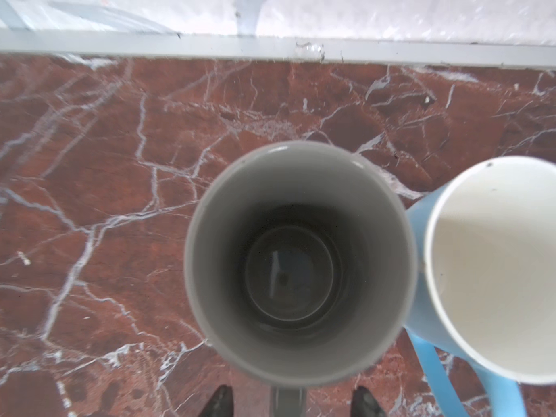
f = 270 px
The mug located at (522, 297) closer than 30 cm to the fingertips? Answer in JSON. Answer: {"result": true}
